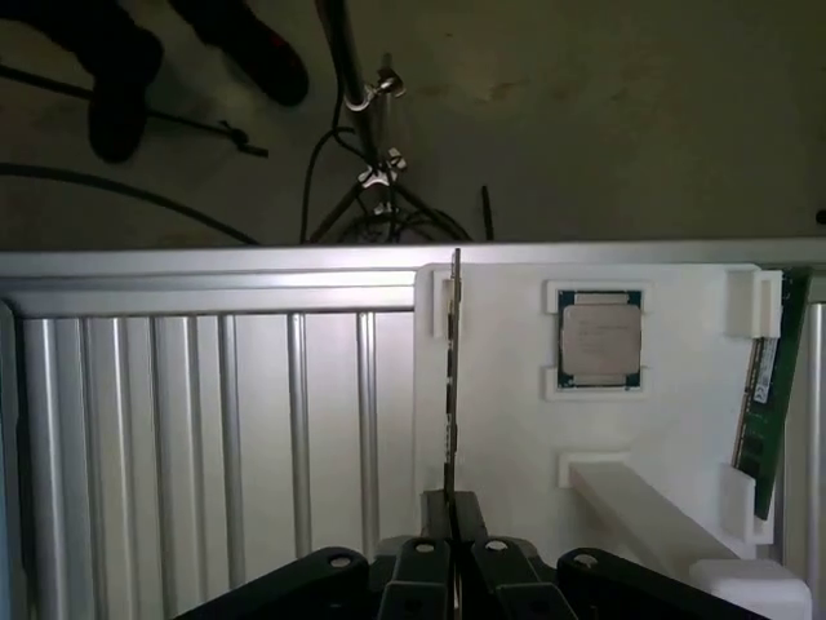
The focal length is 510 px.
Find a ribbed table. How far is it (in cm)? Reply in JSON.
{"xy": [194, 426], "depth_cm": 28.7}
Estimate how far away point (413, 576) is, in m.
0.094
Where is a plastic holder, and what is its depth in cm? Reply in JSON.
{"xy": [516, 388], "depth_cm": 27.8}
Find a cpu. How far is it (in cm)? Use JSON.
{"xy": [600, 339], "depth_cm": 26.6}
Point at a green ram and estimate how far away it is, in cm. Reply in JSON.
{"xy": [762, 388], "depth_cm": 27.0}
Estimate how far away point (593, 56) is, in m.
1.142
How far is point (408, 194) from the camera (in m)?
0.800
